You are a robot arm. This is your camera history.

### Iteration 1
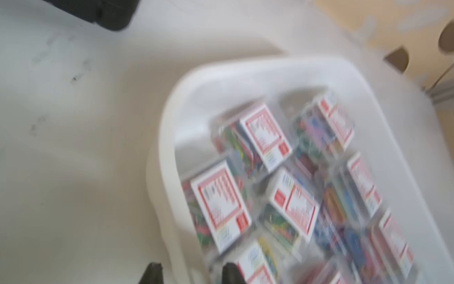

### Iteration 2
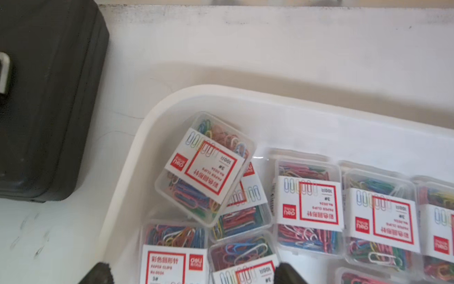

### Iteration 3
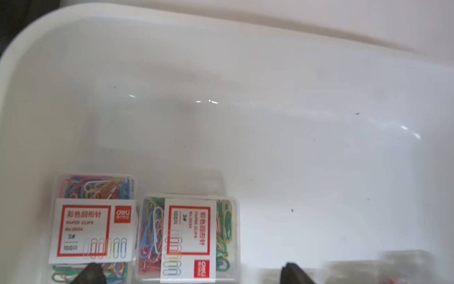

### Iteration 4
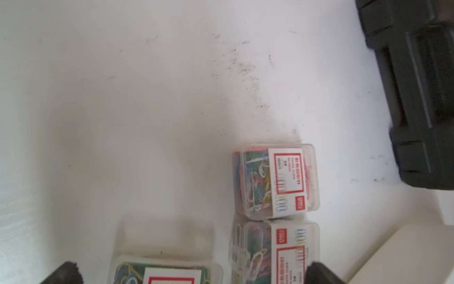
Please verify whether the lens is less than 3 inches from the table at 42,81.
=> No
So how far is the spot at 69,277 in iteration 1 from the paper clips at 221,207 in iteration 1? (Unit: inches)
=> 3.7 inches
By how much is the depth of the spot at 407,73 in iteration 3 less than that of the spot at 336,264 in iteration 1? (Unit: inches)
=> 1.1 inches
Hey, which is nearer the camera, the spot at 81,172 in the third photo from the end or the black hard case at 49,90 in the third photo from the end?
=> The black hard case at 49,90 in the third photo from the end
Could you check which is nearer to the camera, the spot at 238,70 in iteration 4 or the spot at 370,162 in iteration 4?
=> The spot at 238,70 in iteration 4
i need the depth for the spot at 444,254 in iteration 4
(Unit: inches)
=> 8.9 inches
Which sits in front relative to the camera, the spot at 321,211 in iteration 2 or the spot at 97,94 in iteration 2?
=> The spot at 321,211 in iteration 2
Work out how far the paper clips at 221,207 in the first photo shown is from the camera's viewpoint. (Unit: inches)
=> 5.5 inches
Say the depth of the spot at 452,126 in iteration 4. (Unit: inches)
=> 10.5 inches
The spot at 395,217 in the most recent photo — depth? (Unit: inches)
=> 12.0 inches
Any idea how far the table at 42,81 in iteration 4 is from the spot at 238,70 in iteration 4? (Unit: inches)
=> 5.6 inches
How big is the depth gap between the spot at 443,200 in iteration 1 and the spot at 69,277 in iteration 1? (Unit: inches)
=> 15.3 inches
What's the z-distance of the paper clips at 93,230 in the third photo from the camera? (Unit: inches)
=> 5.3 inches
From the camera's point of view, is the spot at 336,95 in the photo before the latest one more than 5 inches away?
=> Yes
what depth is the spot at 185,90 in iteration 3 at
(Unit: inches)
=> 7.2 inches
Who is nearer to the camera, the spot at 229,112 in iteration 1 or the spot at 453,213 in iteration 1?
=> The spot at 229,112 in iteration 1
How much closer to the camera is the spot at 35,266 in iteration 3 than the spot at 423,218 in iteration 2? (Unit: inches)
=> 2.2 inches
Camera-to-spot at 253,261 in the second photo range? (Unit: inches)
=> 6.8 inches
